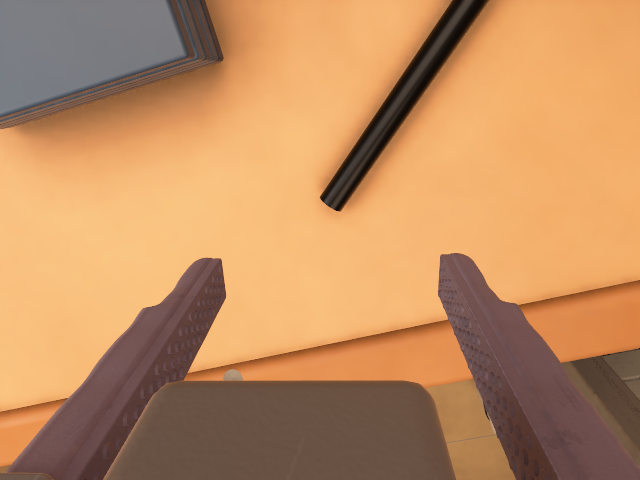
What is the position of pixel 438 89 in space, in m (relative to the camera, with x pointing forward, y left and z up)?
(0.249, -0.067, 0.084)

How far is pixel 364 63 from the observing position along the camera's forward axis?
246 millimetres

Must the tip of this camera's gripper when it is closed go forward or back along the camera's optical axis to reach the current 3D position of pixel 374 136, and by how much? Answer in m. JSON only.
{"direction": "forward", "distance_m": 0.077}

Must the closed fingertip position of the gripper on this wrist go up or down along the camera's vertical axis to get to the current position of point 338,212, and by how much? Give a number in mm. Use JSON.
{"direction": "up", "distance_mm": 31}

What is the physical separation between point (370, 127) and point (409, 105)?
0.078 ft

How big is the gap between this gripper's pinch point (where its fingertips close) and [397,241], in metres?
0.124

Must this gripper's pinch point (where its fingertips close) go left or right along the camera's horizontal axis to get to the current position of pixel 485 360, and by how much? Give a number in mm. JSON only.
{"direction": "right", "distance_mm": 37}

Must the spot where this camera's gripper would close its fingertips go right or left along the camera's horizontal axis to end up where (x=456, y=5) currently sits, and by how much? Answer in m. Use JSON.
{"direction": "right", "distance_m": 0.064}

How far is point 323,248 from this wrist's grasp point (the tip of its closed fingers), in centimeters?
11.9

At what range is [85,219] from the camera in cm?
28.9

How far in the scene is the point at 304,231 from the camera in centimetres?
28.4

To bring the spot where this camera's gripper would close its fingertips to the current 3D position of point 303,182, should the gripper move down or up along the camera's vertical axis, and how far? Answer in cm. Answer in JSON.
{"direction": "up", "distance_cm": 4.9}

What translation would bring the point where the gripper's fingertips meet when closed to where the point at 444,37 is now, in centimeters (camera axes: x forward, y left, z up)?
(5.7, -5.9, 11.6)

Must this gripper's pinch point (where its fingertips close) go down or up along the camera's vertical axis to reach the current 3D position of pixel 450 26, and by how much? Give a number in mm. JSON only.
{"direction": "up", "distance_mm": 121}

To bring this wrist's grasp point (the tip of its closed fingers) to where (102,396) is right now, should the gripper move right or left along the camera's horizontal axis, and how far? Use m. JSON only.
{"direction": "left", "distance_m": 0.051}

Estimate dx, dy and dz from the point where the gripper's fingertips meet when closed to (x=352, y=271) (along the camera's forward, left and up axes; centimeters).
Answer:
(12.4, -1.8, -0.7)

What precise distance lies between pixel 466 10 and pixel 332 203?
0.120 m

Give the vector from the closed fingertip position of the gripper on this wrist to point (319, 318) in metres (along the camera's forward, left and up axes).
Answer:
(0.138, 0.004, -0.041)

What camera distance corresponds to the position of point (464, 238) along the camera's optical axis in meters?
0.280
